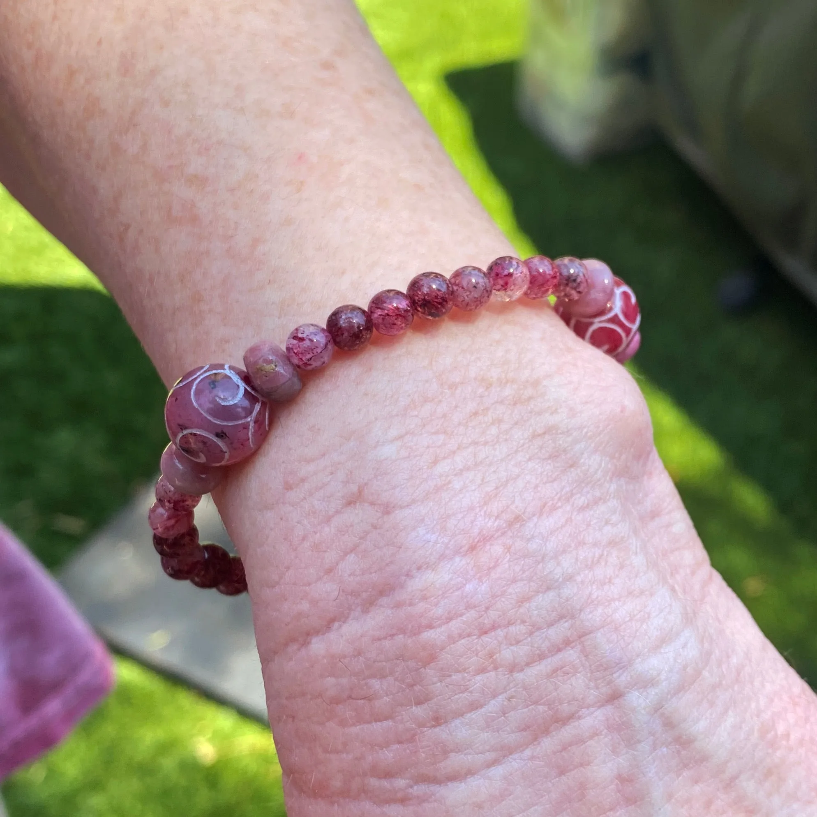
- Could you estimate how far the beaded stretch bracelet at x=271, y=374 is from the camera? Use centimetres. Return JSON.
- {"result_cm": 16.1}
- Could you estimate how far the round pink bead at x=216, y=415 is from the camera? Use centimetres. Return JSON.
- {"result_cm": 16.2}
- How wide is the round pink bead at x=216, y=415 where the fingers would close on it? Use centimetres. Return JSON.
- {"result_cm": 1.4}
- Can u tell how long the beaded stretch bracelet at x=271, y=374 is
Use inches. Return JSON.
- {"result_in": 2.7}
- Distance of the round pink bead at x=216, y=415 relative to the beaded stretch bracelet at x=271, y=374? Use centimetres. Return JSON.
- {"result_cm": 0.9}
